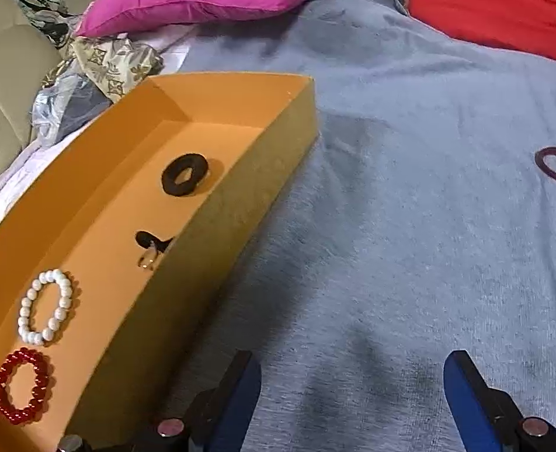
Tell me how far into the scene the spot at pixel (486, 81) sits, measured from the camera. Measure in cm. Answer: around 38.2 centimeters
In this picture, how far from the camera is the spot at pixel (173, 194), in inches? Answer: around 11.1 inches
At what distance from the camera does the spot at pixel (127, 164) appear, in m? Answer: around 0.338 meters
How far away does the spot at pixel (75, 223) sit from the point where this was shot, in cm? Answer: around 29.6 centimeters
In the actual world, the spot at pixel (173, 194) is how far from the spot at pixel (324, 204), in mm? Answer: around 121 millimeters
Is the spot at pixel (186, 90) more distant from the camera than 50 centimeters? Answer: no
